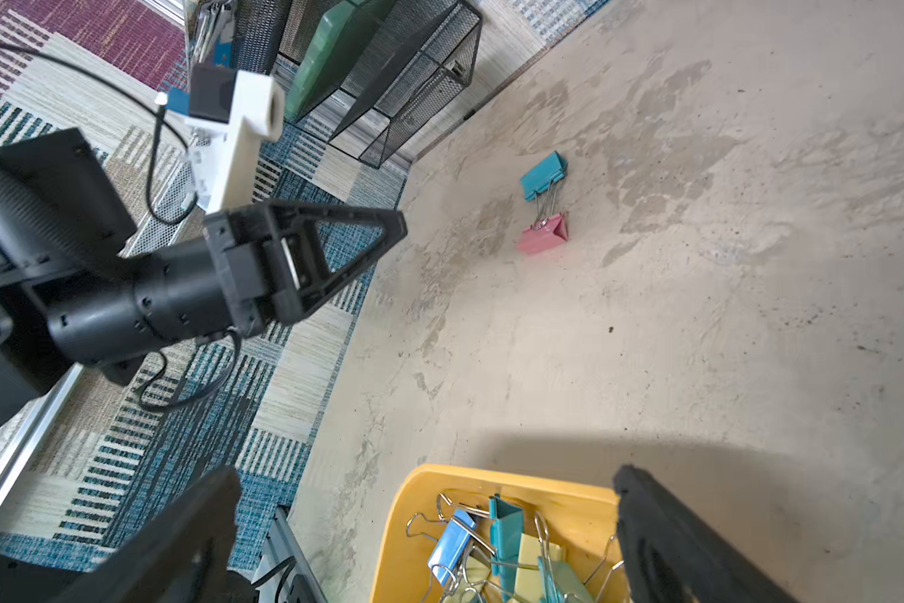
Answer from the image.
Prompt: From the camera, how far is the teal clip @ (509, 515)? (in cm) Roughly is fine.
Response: The camera is 26 cm from the teal clip @ (509, 515).

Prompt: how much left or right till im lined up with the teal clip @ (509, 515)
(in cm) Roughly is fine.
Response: 5 cm to the right, roughly.

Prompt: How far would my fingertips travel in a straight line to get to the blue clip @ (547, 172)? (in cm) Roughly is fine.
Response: The gap is 38 cm.

